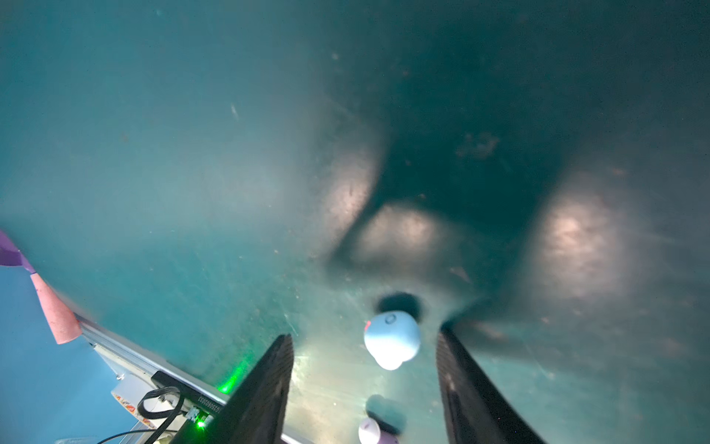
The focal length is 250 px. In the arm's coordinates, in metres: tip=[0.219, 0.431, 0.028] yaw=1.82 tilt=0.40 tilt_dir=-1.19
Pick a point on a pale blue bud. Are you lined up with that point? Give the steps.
Pale blue bud: at (391, 338)
Spot straight below the gripper: (370, 318)
Offset right in the image ~ 0.012 m
Offset up in the image ~ 0.012 m, after correcting for the viewing angle (in raw pixels, the point is below the landing spot)
Image right, in the arm's axes = (cos(yaw), sin(yaw)) = (cos(1.82), sin(1.82)) = (-0.247, 0.969)
Image up, in the arm's axes = (-sin(yaw), cos(yaw)) = (-0.969, -0.247)
Move = offset right * image right + offset up * image up = 0.012 * (-0.247, 0.969) + 0.012 * (-0.969, -0.247) = (-0.015, 0.009) m
Target = tip + move = (0.219, 0.431) + (-0.015, 0.009) = (0.204, 0.440) m
Length of the move = sqrt((-0.015)**2 + 0.009**2) = 0.017 m
Lined up (within 0.02 m)? 0.017 < 0.02, so yes
